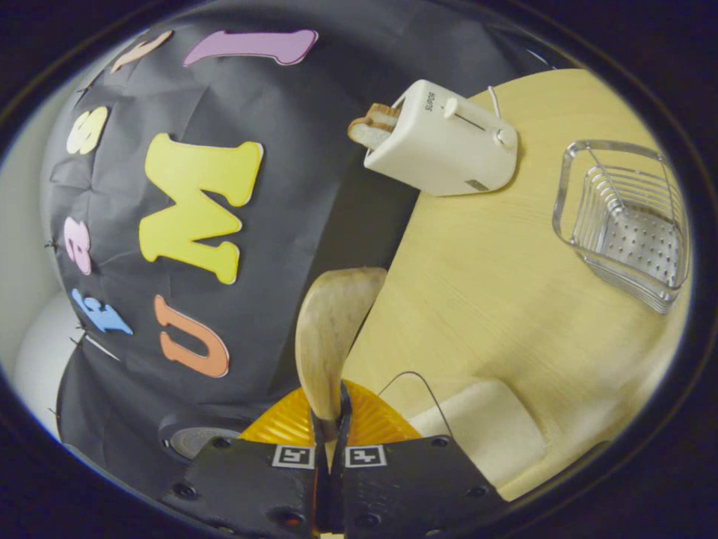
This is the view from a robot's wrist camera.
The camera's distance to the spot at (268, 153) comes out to 411 mm.
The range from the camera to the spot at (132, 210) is 411 mm.
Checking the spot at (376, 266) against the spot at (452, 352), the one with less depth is the spot at (452, 352).
